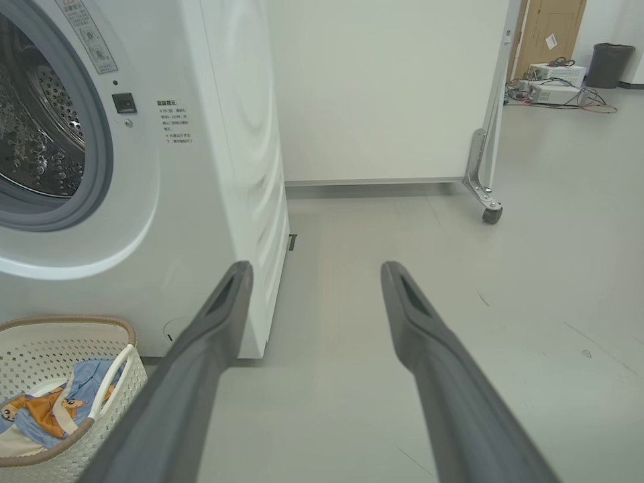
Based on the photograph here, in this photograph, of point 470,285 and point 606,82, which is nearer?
point 470,285

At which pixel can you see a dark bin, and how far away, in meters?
(608, 64), 2.272 meters

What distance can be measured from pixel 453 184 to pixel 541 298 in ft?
1.943

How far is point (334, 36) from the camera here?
0.857m

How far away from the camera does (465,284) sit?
766 mm

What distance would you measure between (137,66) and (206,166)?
11.3 cm

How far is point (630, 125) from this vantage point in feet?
5.743

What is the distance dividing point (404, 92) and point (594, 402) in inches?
31.83

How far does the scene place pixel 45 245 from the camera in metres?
0.451

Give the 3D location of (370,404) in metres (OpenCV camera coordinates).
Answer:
(0.077, 0.263, 0.519)

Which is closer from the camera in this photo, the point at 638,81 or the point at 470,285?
the point at 470,285

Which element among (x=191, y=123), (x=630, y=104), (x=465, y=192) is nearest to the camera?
(x=191, y=123)

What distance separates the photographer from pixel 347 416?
0.503 metres

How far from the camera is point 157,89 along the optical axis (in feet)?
1.085

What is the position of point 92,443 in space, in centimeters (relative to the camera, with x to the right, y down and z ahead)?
(-28.3, 24.8, 36.3)

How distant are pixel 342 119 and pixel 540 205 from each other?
0.676m

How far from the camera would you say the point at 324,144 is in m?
1.004

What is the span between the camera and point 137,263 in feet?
1.444
